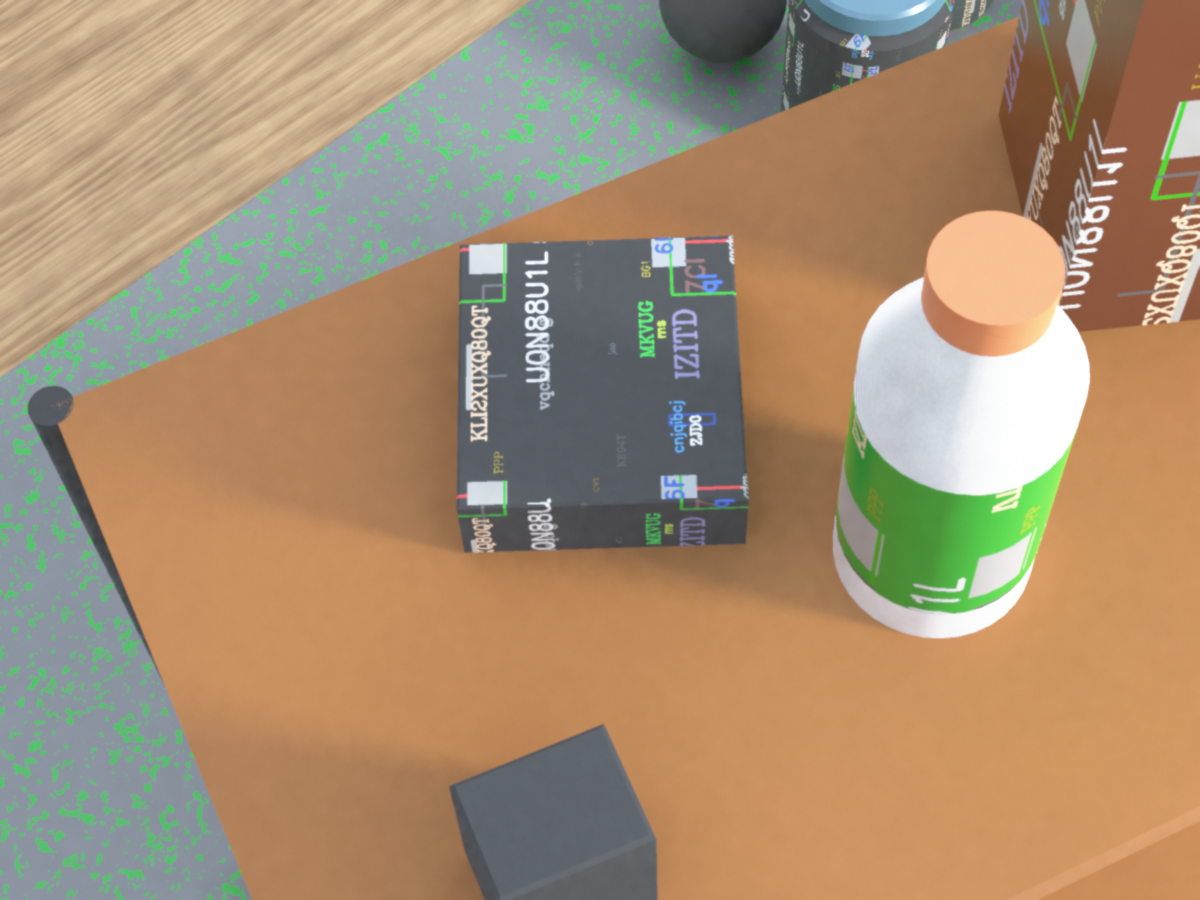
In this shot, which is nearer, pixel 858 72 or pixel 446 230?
pixel 858 72

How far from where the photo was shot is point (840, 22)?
1.038 m

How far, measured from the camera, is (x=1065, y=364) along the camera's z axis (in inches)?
20.02

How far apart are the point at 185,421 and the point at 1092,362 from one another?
0.845ft

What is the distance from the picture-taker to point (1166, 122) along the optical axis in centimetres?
55.4

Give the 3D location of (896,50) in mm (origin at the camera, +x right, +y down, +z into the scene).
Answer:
(139, -187, 1045)

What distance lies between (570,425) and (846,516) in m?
0.078

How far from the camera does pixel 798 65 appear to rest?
3.560 ft

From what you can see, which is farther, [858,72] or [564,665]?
[858,72]

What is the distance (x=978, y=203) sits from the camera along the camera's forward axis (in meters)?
0.661

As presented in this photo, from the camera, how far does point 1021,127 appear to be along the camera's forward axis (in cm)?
64.7

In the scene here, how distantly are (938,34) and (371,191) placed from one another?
299 millimetres

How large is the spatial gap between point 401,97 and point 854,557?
65.4 cm

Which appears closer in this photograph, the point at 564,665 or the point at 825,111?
the point at 564,665

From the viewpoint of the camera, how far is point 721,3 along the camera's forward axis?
3.699 feet

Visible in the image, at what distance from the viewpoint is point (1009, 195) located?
662mm

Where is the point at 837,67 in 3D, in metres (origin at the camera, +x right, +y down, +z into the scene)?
(0.113, -0.182, 1.061)
